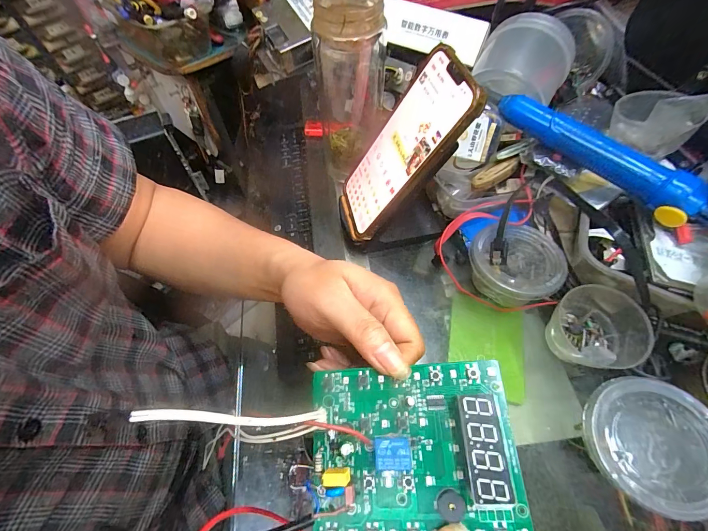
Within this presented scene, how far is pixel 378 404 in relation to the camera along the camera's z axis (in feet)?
0.65

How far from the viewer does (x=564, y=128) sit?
0.925 feet

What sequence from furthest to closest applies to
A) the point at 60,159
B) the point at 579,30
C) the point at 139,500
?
the point at 579,30, the point at 139,500, the point at 60,159

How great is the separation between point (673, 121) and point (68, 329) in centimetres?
51.3

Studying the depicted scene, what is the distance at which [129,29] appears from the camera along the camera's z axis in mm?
535

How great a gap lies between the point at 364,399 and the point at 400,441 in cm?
3.3

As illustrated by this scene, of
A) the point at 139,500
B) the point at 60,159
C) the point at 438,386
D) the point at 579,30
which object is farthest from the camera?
the point at 579,30

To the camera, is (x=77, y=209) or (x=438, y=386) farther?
(x=77, y=209)

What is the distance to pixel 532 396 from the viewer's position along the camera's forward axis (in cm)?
30.4

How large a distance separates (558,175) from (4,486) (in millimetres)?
481

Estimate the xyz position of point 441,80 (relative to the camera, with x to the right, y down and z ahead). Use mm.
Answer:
(67, -142, 253)

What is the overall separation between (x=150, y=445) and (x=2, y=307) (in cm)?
18.9

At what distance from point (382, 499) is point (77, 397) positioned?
0.765 feet

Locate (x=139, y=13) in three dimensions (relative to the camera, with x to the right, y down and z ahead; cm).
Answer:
(-31.8, -37.4, 49.0)

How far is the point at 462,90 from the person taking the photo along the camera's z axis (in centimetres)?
23.6

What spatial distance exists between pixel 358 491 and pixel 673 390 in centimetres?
22.3

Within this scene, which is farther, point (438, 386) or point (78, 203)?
point (78, 203)

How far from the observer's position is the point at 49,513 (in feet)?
0.80

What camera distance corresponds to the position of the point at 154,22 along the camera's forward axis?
48.4cm

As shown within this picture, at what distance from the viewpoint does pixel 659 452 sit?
0.698ft

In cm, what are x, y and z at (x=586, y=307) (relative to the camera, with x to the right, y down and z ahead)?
(20.2, 3.6, 28.7)

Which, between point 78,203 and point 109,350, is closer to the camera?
point 78,203

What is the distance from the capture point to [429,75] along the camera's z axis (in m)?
0.27
